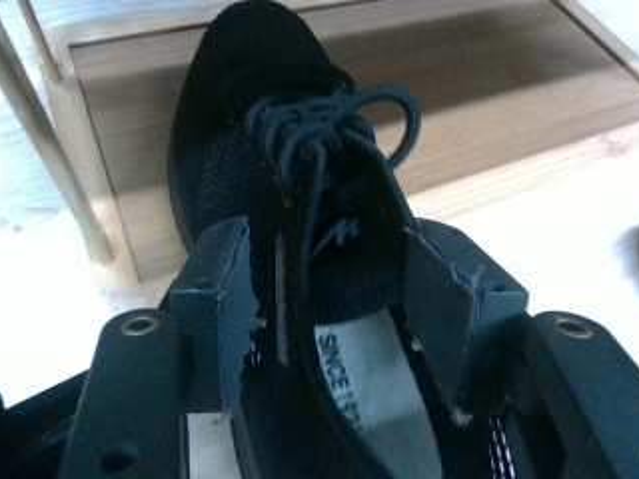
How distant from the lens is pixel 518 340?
77 mm

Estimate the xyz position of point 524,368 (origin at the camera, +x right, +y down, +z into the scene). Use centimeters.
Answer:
(3.3, 2.1, 7.3)

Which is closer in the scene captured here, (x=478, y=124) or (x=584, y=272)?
(x=584, y=272)

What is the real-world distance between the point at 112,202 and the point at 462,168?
22.1 centimetres

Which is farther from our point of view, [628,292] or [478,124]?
[478,124]

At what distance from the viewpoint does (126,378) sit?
0.191ft

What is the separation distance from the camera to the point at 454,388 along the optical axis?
83mm

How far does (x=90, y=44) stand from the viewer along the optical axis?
29.1cm

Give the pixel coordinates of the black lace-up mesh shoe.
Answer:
(286,168)

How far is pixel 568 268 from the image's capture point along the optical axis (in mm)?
279

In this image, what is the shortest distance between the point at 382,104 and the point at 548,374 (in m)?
0.274

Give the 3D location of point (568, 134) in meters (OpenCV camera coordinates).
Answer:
(0.185, -0.079, 0.336)

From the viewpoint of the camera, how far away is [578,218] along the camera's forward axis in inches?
11.85

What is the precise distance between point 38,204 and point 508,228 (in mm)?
282

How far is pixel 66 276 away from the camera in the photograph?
21.4 cm

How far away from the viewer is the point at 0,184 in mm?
232

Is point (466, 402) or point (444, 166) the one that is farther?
point (444, 166)

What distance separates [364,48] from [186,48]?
0.137 metres
